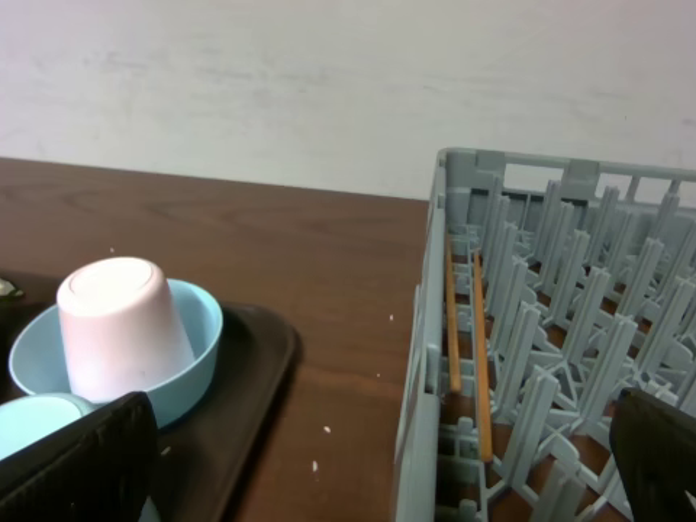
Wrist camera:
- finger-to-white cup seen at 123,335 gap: 20.7cm
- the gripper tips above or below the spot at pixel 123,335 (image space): below
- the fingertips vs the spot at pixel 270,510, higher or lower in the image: higher
